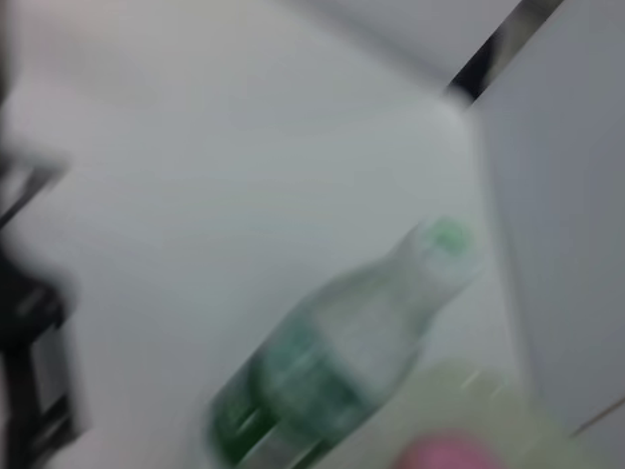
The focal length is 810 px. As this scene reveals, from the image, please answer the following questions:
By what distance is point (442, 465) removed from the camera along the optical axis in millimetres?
420

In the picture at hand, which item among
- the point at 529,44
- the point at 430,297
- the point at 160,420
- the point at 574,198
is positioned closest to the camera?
the point at 430,297

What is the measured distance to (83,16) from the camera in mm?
571

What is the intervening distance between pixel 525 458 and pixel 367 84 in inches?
14.87

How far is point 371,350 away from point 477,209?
411mm

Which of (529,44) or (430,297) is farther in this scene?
(529,44)

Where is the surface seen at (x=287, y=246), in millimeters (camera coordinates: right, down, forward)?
(-17, 8, 545)

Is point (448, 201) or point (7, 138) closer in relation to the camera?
point (7, 138)

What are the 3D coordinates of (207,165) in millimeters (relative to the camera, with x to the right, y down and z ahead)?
(-71, -47, 550)

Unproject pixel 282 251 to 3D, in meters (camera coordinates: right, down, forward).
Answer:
(-0.020, 0.012, 0.538)

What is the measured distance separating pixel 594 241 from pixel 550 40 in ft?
0.79

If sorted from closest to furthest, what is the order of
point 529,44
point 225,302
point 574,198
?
point 225,302 < point 574,198 < point 529,44

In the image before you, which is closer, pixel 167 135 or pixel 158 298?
pixel 158 298

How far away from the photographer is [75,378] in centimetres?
40.0

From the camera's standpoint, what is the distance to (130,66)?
567mm

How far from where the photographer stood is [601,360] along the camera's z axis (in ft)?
1.81

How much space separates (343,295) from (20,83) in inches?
11.01

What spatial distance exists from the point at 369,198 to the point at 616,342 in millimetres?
209

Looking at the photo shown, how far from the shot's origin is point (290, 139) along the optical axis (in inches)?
24.40

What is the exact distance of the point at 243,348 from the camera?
0.47 meters

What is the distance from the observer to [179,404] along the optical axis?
0.42m

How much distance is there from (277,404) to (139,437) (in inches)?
3.55

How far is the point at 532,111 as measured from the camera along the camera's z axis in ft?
2.42
